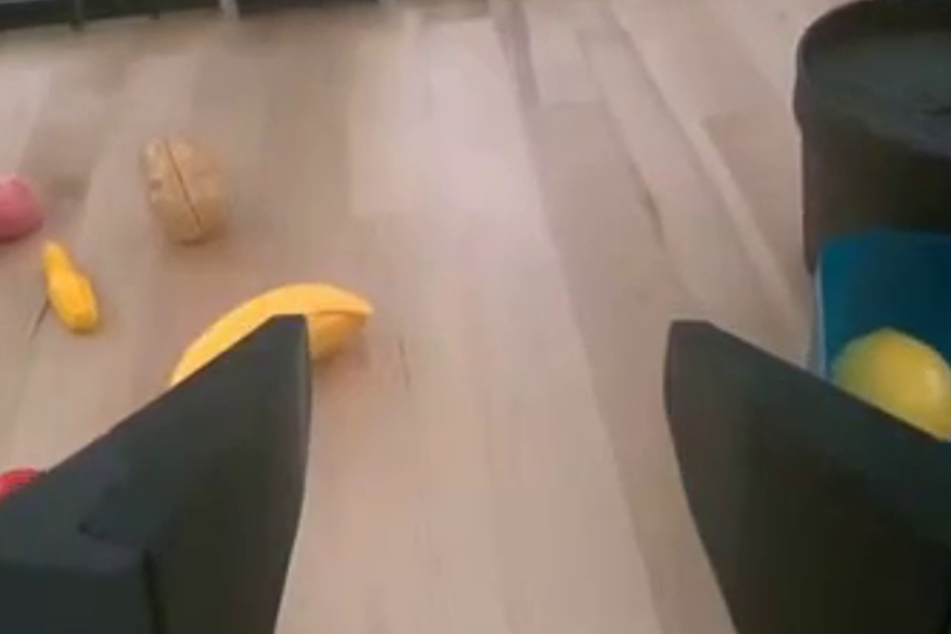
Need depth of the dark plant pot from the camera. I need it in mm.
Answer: about 321 mm
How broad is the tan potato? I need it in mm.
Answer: about 35 mm
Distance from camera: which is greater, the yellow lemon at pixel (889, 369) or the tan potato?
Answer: the tan potato
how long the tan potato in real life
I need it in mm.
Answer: about 51 mm
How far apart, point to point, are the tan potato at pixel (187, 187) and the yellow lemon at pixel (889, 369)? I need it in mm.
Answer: about 303 mm
